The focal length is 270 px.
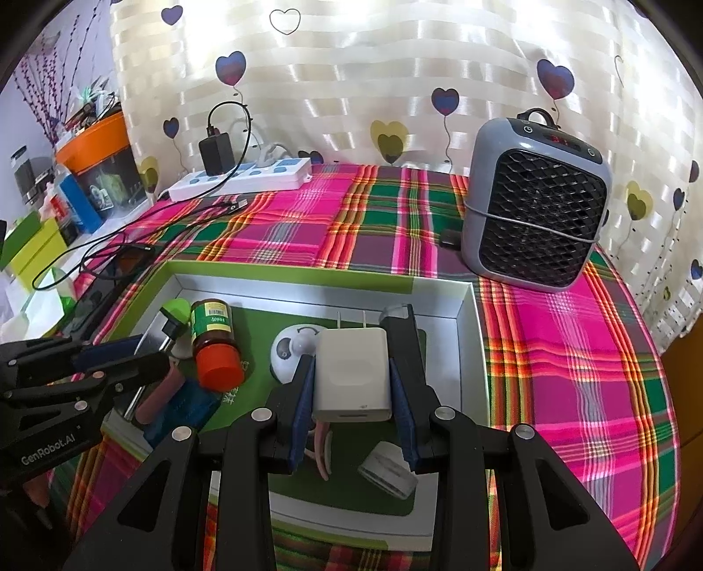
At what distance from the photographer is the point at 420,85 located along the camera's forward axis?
0.958ft

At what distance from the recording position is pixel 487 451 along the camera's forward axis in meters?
0.063

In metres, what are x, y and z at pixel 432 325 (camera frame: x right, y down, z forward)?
(0.056, 0.021, 0.177)

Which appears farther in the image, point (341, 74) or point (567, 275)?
point (341, 74)

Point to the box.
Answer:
[468,316]

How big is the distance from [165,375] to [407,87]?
1.416ft

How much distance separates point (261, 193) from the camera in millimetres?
349

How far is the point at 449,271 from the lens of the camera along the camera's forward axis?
215 mm

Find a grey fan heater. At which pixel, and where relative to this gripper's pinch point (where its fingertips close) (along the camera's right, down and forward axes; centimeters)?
(535, 206), offset (12.6, -9.7, 1.6)

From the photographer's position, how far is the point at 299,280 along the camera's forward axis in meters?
0.180

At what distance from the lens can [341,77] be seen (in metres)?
0.306

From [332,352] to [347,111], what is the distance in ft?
1.273

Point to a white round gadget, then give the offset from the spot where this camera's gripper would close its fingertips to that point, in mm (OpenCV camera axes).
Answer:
[288,346], offset (-36, -7, 20)

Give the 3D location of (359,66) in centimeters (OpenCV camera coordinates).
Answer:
(1.4, -33.1, 28.9)

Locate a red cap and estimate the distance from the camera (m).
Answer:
[215, 346], 0.138 m

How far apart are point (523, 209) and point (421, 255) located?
10.0cm

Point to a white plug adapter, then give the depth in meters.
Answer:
(351, 374), 0.108 meters

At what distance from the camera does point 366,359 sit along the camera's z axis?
111 millimetres

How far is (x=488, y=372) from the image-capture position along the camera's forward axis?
0.151 m

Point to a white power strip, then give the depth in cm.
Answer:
(241, 175), 35.5 cm

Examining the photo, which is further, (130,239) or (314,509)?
(130,239)

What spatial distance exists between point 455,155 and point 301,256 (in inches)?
12.03

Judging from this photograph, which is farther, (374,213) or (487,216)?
(374,213)
